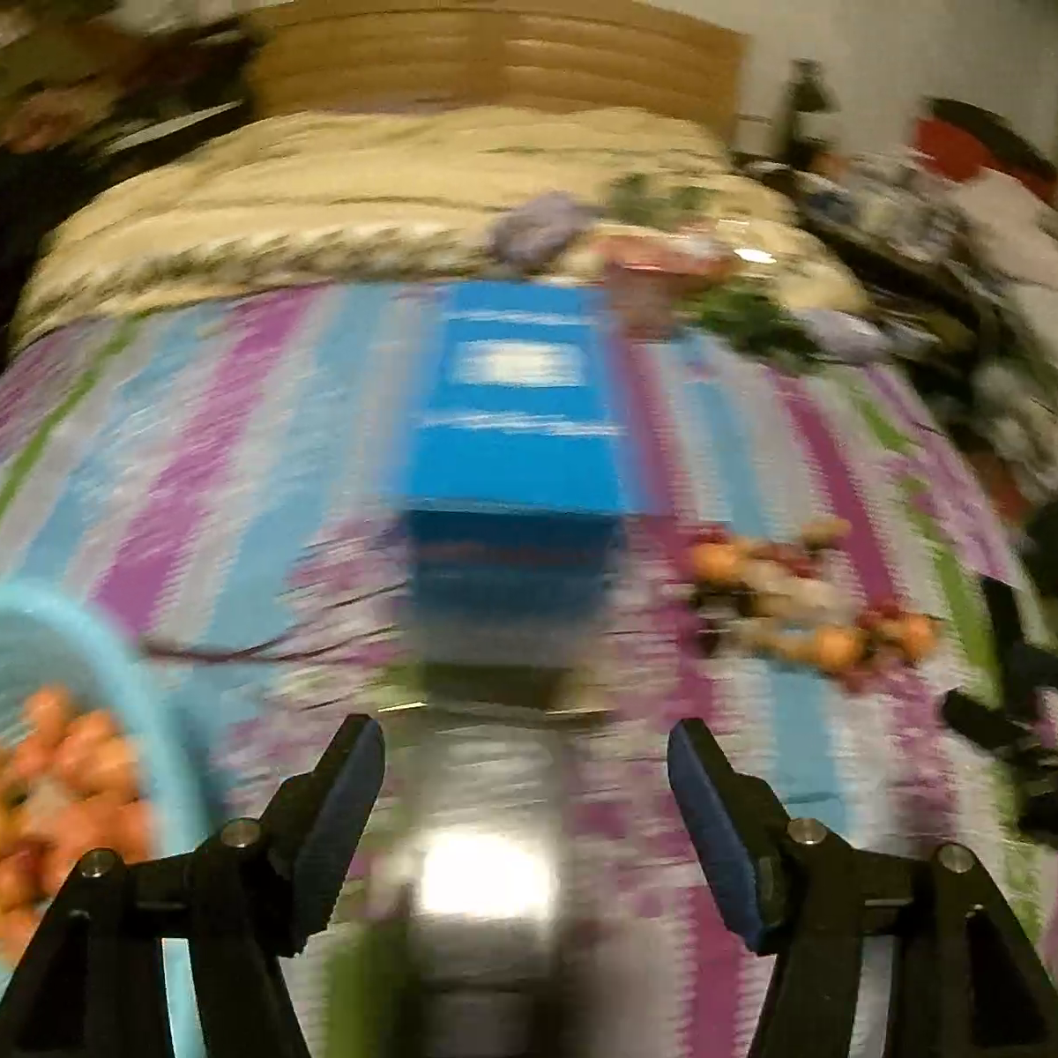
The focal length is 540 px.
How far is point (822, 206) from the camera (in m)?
0.92
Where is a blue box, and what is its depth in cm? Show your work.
Position in the image: (515, 422)
Opposite edges: (407, 469), (634, 480)
Size in the image = sqrt((634 - 407)^2 + (480 - 469)^2) = 227 px
Actual size ≈ 7.4 cm
Distance from the camera = focal length * actual size / size in the image = 540 * 7.4 / 227 = 17.6 cm
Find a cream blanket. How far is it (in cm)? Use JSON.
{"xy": [356, 203], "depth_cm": 63.2}
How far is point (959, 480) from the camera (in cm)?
51.4
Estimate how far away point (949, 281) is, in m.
0.91
